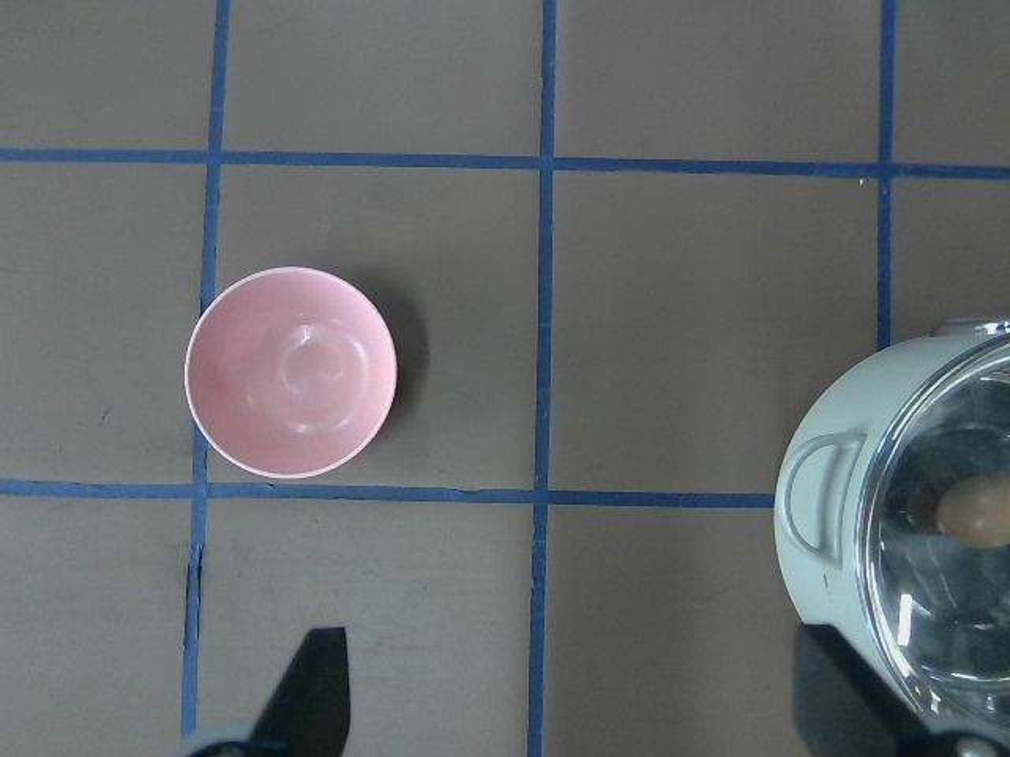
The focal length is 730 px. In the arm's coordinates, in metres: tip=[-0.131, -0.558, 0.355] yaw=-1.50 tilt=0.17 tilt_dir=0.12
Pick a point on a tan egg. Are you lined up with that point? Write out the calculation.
Tan egg: at (972, 511)
Going straight down, the gripper lands at: (532, 496)
Offset right in the image ≈ 0.262 m
Offset up in the image ≈ -0.005 m
Image right, in the arm's axes = (cos(yaw), sin(yaw)) = (cos(-1.50), sin(-1.50)) = (0.071, -0.997)
Image up, in the arm's axes = (-sin(yaw), cos(yaw)) = (0.997, 0.071)
Move = offset right · image right + offset up · image up = 0.262 · (0.071, -0.997) + (-0.005) · (0.997, 0.071) = (0.014, -0.262) m
Target = tip + move = (-0.131, -0.558) + (0.014, -0.262) = (-0.117, -0.820) m
Distance to move = √(0.014² + (-0.262)²) = 0.262 m
Lined up (within 0.02 m)? 0.262 ≥ 0.02, so no
